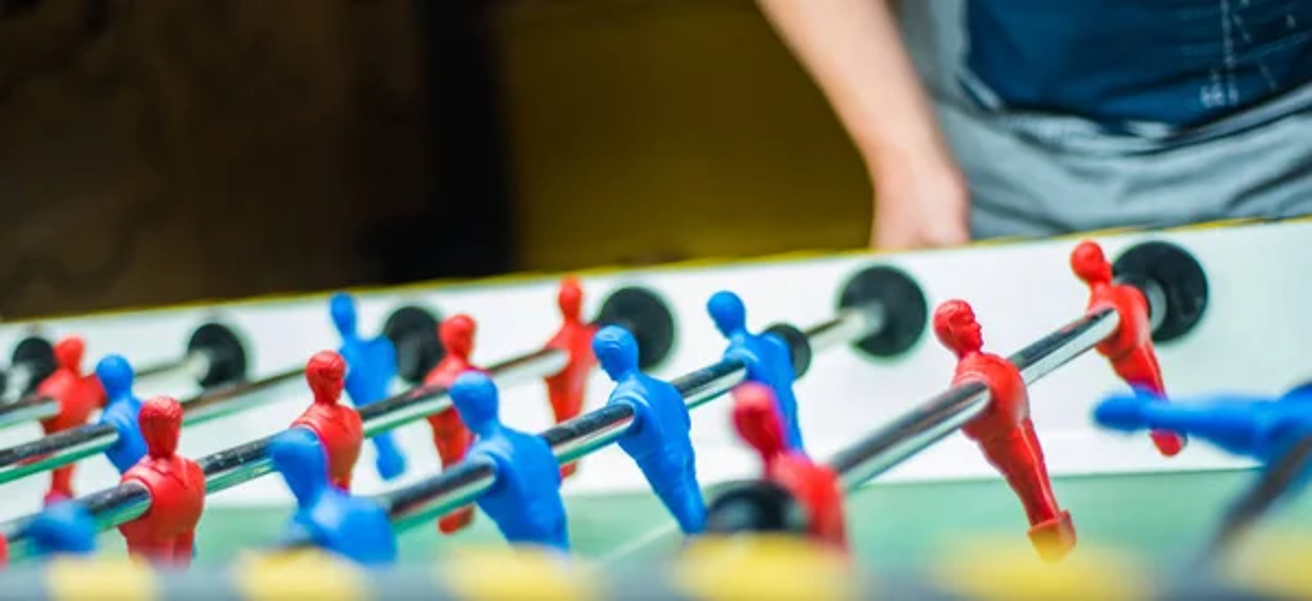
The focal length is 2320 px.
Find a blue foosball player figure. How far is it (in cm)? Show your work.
Position in the image: (654, 429)
Edges: (608, 326), (700, 532)
Size in the image = sqrt((700 - 608)**2 + (532 - 326)**2) = 226 px
Real size ~ 9.4 cm
Distance from the camera = focal length * real size / size in the image = 2320 * 9.4 / 226 = 96.5 cm
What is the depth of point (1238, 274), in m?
1.23
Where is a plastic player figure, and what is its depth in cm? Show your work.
Position in the image: (1006, 429)
Edges: (950, 302), (1063, 556)
Size in the image = sqrt((1063 - 950)**2 + (556 - 302)**2) = 278 px
Real size ~ 11.8 cm
Distance from the camera = focal length * real size / size in the image = 2320 * 11.8 / 278 = 98.5 cm
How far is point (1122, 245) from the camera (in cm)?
126.1
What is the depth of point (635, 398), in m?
0.97
